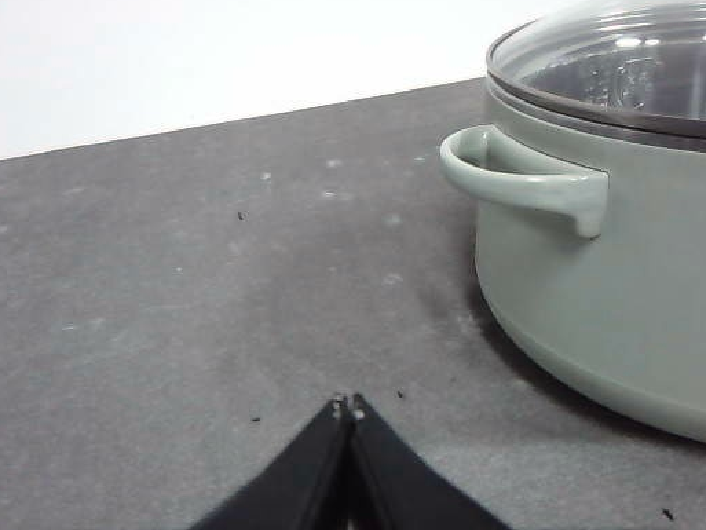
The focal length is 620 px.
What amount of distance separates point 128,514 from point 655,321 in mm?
228

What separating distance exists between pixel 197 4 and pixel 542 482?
0.641 metres

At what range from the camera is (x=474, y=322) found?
0.355 metres

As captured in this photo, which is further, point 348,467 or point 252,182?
point 252,182

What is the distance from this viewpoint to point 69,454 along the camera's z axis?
30.3 cm

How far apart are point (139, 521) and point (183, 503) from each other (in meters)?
0.019

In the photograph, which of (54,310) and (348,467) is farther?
(54,310)

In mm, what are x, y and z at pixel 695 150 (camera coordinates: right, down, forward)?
(106, -35, 197)

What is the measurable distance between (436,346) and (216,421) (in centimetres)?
12.3

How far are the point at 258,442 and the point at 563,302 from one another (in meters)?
0.154

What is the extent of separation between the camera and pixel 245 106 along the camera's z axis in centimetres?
77.4

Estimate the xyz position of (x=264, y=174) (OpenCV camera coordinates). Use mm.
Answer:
(-84, -87, 600)

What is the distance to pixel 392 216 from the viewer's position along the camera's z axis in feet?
1.588

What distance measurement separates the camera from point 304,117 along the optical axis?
2.420 feet

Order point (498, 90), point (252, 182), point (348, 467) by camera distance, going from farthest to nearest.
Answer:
point (252, 182) → point (498, 90) → point (348, 467)

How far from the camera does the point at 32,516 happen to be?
0.274 meters

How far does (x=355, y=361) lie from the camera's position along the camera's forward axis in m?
0.339

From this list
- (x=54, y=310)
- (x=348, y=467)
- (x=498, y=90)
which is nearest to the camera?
(x=348, y=467)

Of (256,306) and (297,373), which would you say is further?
(256,306)

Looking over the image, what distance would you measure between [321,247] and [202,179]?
208mm

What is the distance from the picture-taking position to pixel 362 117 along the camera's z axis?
0.707 m

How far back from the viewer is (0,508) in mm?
280

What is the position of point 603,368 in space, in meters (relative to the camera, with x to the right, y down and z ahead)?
(0.100, 0.042, 0.251)
